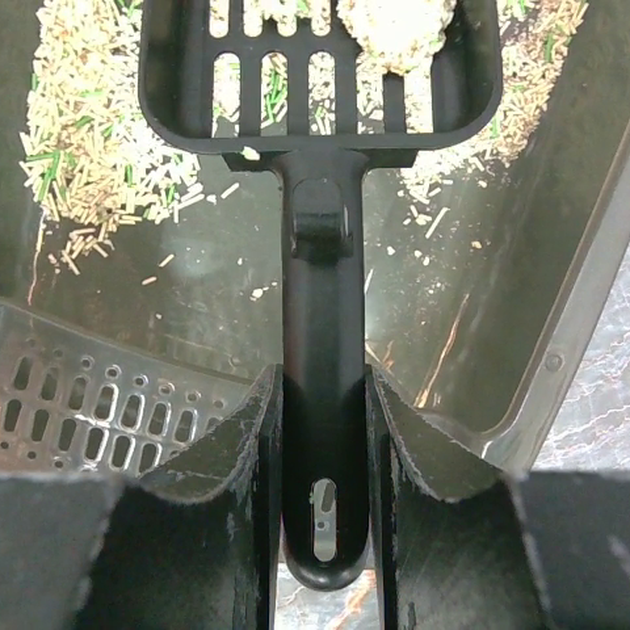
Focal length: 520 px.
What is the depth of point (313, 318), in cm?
13.4
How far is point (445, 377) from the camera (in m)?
0.264
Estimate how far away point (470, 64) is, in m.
0.148
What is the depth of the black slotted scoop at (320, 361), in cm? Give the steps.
Real size ≈ 15.1 cm
Opposite edges: (320, 36), (320, 588)
Size in the image = 588 − 36 = 552 px
Depth = focal length × real size / size in the image = 520 × 15.1 / 552 = 14.2 cm
